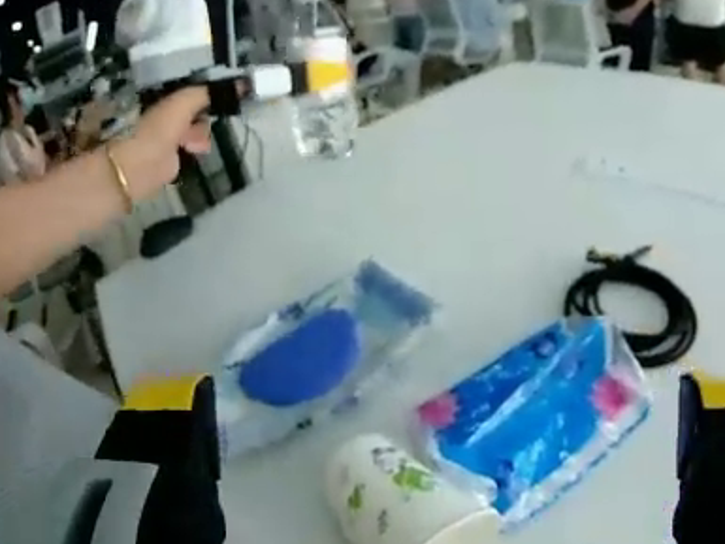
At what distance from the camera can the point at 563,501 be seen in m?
0.179

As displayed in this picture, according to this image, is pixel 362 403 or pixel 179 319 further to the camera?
pixel 179 319

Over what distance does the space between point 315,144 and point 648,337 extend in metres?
0.319

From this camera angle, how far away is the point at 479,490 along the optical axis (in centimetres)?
18.3

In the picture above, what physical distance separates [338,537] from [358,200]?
0.402m

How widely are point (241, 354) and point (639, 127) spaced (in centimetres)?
64.4

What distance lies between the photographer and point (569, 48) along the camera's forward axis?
5.922ft

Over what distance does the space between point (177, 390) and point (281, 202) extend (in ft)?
1.607

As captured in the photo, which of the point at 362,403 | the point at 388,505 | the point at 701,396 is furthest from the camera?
the point at 362,403

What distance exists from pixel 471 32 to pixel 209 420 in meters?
2.916

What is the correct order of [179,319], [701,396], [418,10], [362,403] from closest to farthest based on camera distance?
1. [701,396]
2. [362,403]
3. [179,319]
4. [418,10]

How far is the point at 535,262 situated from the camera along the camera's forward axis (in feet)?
1.111

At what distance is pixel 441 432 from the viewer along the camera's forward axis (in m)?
0.220

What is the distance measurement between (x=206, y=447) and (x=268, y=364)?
0.230m

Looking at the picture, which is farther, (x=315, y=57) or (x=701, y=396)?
(x=315, y=57)

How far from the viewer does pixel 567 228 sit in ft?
1.183

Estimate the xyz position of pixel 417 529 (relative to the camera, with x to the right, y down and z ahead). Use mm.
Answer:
(16, 109, 141)

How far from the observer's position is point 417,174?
1.761ft

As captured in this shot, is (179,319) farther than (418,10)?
No

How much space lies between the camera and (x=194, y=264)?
49.2 cm

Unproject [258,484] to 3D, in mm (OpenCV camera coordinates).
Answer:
(-77, 147, 242)

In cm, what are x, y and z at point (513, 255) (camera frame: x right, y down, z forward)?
(14.0, -1.4, 35.6)

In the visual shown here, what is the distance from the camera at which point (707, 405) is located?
0.216 feet
